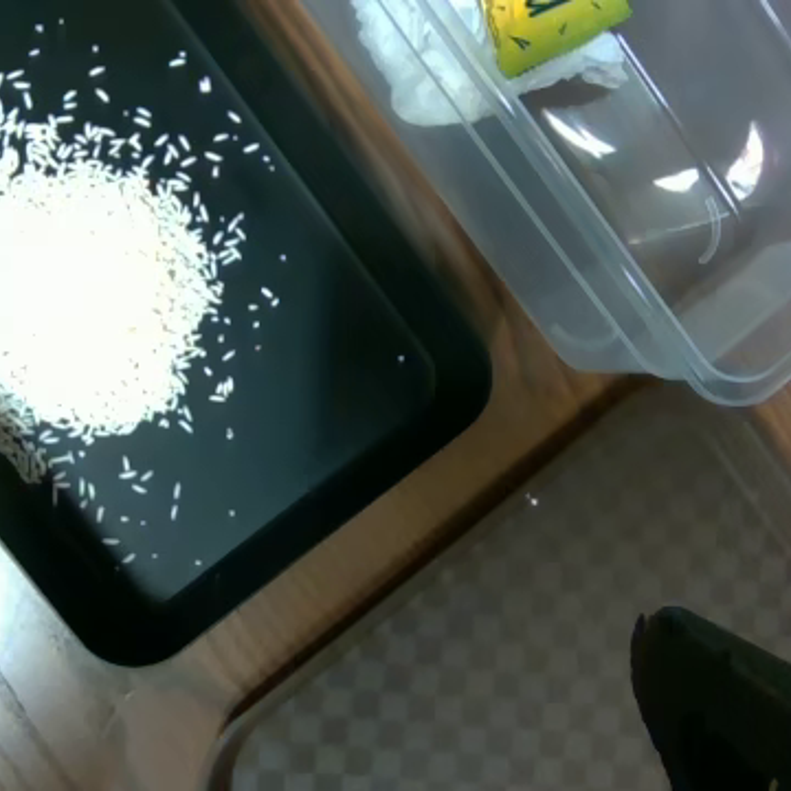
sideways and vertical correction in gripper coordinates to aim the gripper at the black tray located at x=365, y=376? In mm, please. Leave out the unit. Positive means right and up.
28, -56

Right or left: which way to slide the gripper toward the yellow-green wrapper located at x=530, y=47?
right

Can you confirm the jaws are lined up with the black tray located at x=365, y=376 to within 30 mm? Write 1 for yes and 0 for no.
0

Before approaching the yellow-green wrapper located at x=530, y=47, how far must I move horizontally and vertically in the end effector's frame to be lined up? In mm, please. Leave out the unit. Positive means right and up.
89, 73

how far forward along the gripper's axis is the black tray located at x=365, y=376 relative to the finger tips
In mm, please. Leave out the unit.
210

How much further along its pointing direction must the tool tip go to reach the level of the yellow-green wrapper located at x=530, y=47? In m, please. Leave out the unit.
0.237

